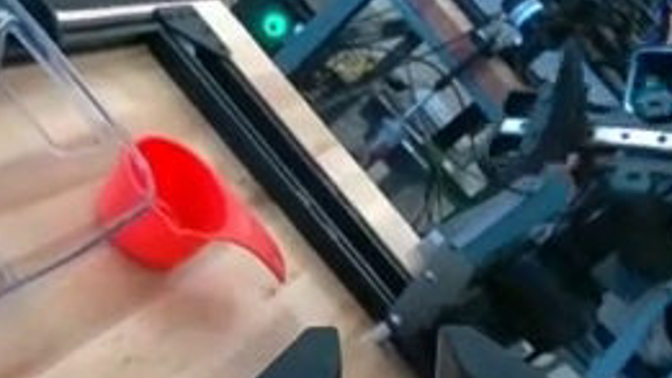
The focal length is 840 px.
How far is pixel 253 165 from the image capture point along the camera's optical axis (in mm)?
704

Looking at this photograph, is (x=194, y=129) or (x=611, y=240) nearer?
(x=611, y=240)

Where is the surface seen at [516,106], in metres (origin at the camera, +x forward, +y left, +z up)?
(0.533, -0.114, 0.052)

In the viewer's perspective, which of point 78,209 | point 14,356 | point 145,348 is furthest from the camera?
point 78,209

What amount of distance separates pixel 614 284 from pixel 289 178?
0.279 m

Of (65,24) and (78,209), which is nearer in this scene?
(78,209)

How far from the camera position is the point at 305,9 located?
214.7 centimetres

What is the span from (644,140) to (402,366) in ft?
0.954

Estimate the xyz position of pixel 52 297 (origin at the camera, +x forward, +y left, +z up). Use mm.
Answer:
(463, 159, -61)

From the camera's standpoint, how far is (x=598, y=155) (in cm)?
49.9

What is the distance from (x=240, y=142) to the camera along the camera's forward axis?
0.704m

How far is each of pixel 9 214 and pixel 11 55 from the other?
0.468 ft

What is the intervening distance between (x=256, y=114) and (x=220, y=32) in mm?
115

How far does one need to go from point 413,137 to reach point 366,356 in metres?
1.888

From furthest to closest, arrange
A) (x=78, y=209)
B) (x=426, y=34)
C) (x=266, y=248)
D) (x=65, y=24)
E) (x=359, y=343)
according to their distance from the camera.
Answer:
(x=426, y=34)
(x=359, y=343)
(x=65, y=24)
(x=266, y=248)
(x=78, y=209)

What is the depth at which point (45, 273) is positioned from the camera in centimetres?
47.1

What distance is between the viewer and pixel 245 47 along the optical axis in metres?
0.836

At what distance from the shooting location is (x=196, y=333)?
0.532 m

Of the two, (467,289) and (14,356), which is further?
(467,289)

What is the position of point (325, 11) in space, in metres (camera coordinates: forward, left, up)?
(1.868, 0.024, 0.392)

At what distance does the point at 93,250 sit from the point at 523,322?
0.336m

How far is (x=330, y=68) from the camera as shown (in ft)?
6.986

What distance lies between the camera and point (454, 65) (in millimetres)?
1679
